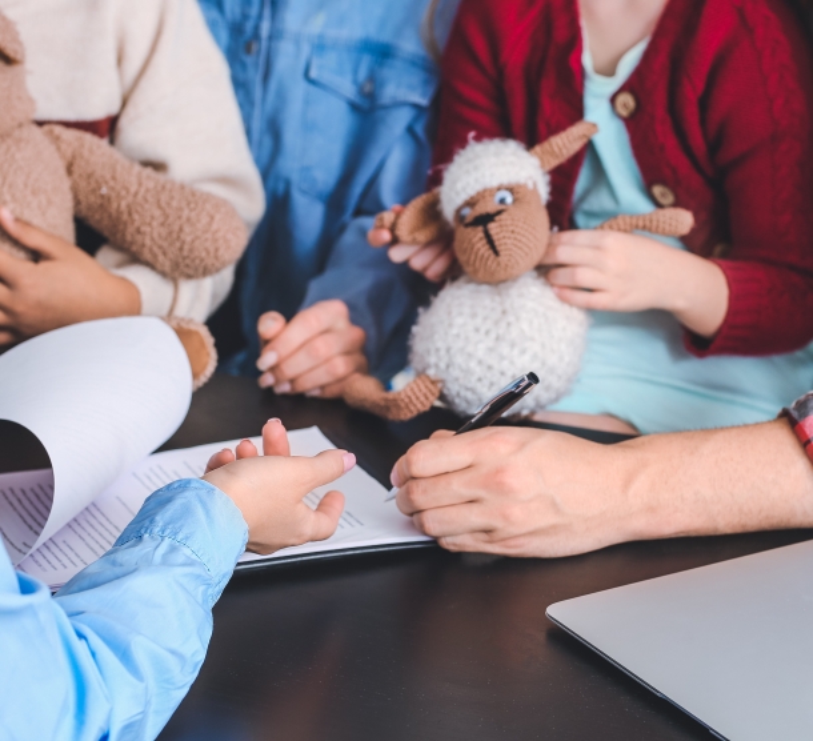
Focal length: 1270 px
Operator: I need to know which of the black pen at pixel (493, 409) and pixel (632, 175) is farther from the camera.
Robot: It's pixel (632, 175).
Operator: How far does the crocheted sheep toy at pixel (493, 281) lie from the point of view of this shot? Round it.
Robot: The crocheted sheep toy at pixel (493, 281) sits about 107 centimetres away.
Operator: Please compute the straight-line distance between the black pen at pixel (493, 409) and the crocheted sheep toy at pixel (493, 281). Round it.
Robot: About 16 centimetres.
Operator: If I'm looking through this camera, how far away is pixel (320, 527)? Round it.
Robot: Pixel (320, 527) sits about 85 centimetres away.
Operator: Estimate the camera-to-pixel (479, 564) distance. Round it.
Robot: 90 centimetres or so.
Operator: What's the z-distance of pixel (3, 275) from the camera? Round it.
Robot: It's roughly 110 centimetres from the lens.
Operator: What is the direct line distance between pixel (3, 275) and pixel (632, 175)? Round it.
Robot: That's roughly 60 centimetres.
